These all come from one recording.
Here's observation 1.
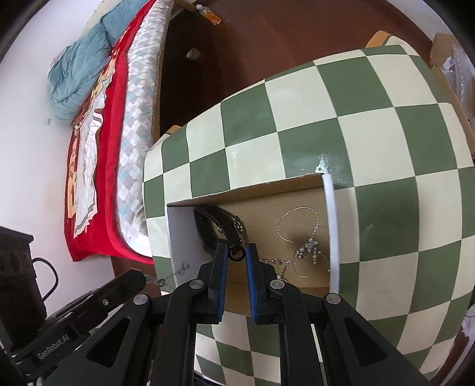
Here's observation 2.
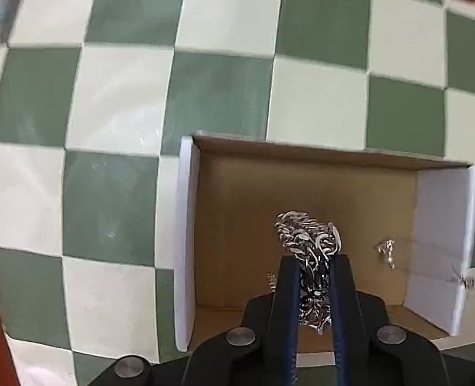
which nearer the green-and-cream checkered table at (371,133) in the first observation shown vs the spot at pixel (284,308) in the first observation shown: spot at pixel (284,308) in the first observation shown
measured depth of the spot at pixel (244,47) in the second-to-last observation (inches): 28.8
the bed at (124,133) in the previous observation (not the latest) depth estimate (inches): 16.6
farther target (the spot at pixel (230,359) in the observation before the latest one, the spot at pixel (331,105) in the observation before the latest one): spot at pixel (230,359) in the observation before the latest one
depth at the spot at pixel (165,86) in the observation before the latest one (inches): 42.4
